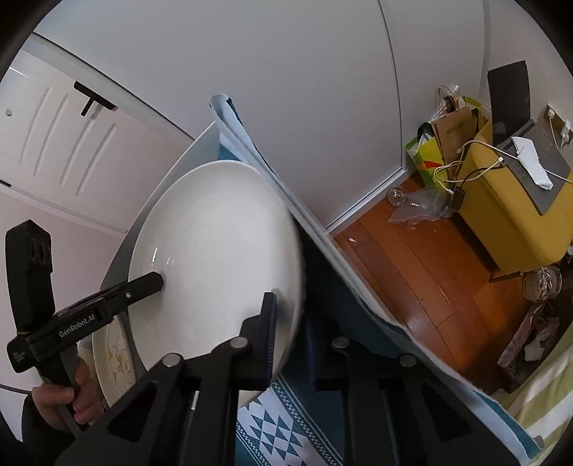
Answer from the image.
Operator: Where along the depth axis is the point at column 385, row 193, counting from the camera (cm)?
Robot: 76.2 cm.
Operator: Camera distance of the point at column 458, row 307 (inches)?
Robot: Approximately 22.7 in.
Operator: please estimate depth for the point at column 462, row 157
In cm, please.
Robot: Roughly 46.6 cm.
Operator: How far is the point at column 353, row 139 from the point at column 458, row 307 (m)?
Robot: Around 0.663 m, point to point.
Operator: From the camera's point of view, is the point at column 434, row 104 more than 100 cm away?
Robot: no
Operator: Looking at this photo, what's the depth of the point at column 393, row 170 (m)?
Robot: 0.684 m or so.
